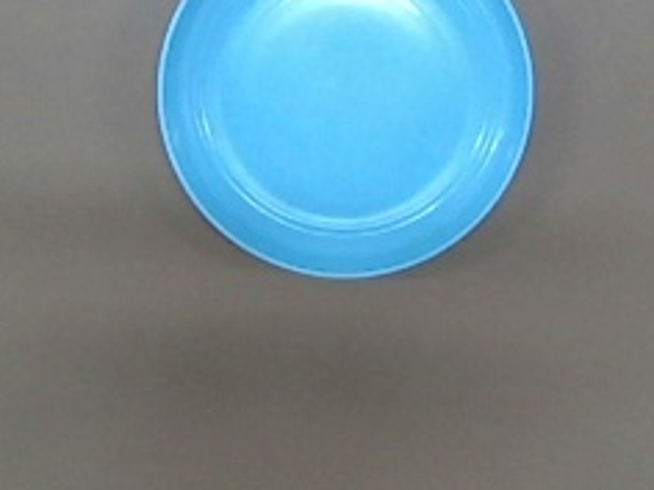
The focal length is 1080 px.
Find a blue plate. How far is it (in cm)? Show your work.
Pixel: (342, 92)
Edge pixels: (156, 92), (533, 92)
Span in pixels = 533 - 156 = 377 px
Physical span ≈ 19.9 cm
Depth = focal length × physical span / span in pixels = 1080 × 19.9 / 377 = 57.0 cm
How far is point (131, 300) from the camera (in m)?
0.603
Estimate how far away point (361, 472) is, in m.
0.617
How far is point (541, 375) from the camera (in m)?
0.610
